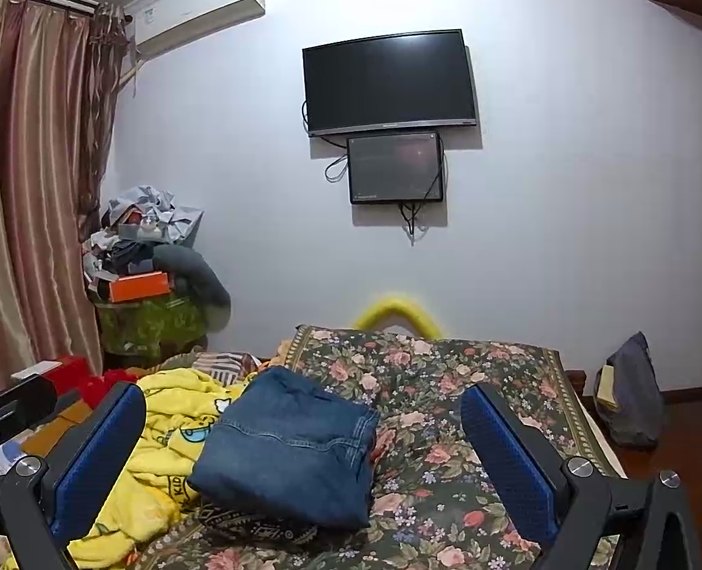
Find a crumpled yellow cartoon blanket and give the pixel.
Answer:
(153, 456)

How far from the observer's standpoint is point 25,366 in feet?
4.176

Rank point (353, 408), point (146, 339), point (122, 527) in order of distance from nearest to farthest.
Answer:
point (122, 527), point (353, 408), point (146, 339)

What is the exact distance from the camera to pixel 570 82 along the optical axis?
1.268 m

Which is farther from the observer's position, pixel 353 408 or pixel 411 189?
pixel 411 189

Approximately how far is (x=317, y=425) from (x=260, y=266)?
1369mm

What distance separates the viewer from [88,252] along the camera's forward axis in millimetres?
1681

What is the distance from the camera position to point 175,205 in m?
1.869

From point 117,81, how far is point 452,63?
6.530 feet

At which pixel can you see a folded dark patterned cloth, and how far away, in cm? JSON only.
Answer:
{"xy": [251, 529], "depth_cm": 42.3}

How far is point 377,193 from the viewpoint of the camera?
5.017ft

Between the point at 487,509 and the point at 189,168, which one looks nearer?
the point at 487,509

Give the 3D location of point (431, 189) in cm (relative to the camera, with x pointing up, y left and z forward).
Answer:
(38.3, -33.3, 147.2)

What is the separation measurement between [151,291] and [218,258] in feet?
1.507

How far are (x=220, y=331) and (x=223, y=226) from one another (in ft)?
1.903

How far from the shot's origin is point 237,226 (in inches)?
71.02

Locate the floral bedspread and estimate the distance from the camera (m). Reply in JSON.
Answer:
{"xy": [433, 566], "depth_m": 0.364}

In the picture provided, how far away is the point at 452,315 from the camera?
1641 millimetres

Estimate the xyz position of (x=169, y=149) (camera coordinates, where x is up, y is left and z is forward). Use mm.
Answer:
(762, 987, 1813)

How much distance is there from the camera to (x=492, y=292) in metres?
1.574
